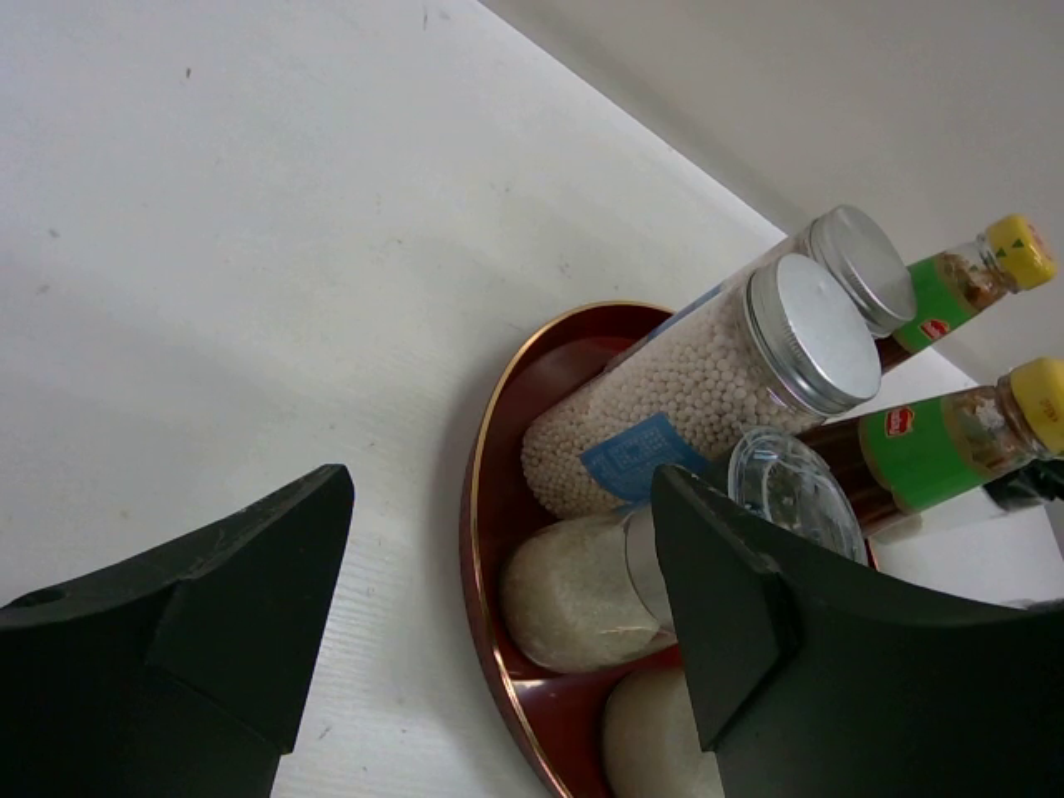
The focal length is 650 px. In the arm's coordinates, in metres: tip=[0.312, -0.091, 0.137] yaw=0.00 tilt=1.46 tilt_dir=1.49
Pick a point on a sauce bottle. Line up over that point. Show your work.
Sauce bottle: at (903, 458)
Where the gripper would land: (313, 600)
Gap right in the picture ≈ 0.159 m
Gap up in the picture ≈ 0.042 m
Picture right, in the arm's axes = (cos(yaw), sin(yaw)) = (cos(0.00), sin(0.00)) = (1.000, 0.000)
Picture up, in the arm's axes = (-sin(yaw), cos(yaw)) = (0.000, 1.000)
Move = gap right · picture right + gap up · picture up = 0.159 · (1.000, 0.000) + 0.042 · (0.000, 1.000) = (0.159, 0.042) m
Target = tip + move = (0.312, -0.091) + (0.159, 0.042) = (0.471, -0.049) m
Length of the move = √(0.159² + 0.042²) = 0.164 m
Lined up before the move (within 0.02 m)? 0.164 ≥ 0.02, so no
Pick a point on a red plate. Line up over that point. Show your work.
Red plate: at (552, 710)
Where the gripper would land: (313, 600)
Gap right in the picture ≈ 0.104 m
Gap up in the picture ≈ -0.030 m
Picture right, in the arm's axes = (cos(yaw), sin(yaw)) = (cos(0.00), sin(0.00)) = (1.000, 0.000)
Picture up, in the arm's axes = (-sin(yaw), cos(yaw)) = (0.000, 1.000)
Move = gap right · picture right + gap up · picture up = 0.104 · (1.000, 0.000) + (-0.030) · (0.000, 1.000) = (0.104, -0.030) m
Target = tip + move = (0.312, -0.091) + (0.104, -0.030) = (0.416, -0.121) m
Length of the move = √(0.104² + (-0.030)²) = 0.108 m
Lined up before the move (within 0.02 m)? 0.108 ≥ 0.02, so no
